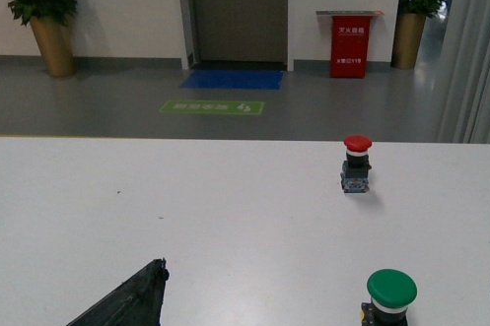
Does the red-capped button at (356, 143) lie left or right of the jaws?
right
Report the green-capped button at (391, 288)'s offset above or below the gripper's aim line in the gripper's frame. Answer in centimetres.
down by 14.4 cm
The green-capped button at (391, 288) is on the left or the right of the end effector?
right
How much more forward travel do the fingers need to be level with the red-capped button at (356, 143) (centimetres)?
~40.8 cm
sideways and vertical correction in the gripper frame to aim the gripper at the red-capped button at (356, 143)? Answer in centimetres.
right by 7.8 cm, then down by 14.6 cm
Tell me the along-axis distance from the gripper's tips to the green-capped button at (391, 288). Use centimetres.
~14.0 cm
